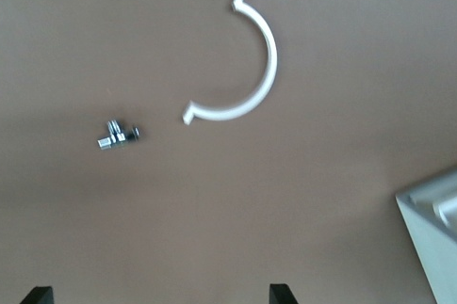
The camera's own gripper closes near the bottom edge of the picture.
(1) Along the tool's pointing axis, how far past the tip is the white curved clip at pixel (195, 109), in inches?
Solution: around 14.6 inches
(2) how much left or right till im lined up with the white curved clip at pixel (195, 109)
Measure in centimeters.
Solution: 2.2 centimeters to the right
